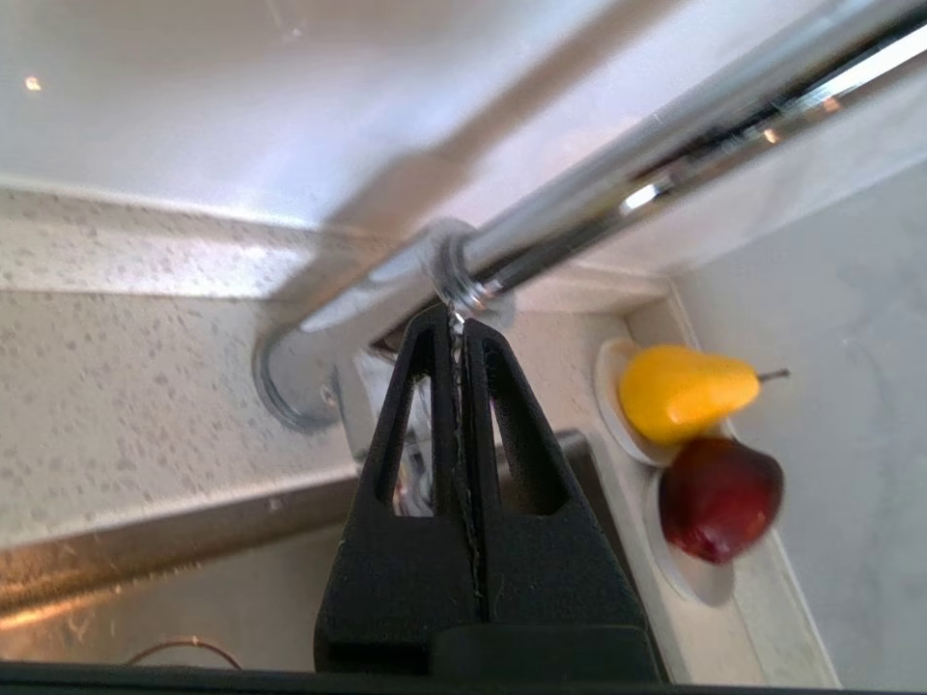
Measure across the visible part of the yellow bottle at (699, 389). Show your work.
True size ≈ 6.3 cm
Edge pixels: (688, 439), (708, 354)
Apparent size = sqrt((708 - 688)^2 + (439 - 354)^2) = 87 px
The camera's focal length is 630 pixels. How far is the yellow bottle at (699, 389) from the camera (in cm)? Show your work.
Depth = focal length * true size / apparent size = 630 * 6.3 / 87 = 45.6 cm
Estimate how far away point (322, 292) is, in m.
0.30
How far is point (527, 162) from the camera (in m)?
0.26
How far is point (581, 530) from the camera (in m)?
0.09
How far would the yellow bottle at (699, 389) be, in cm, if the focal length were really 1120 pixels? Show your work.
Depth = focal length * true size / apparent size = 1120 * 6.3 / 87 = 81.1 cm
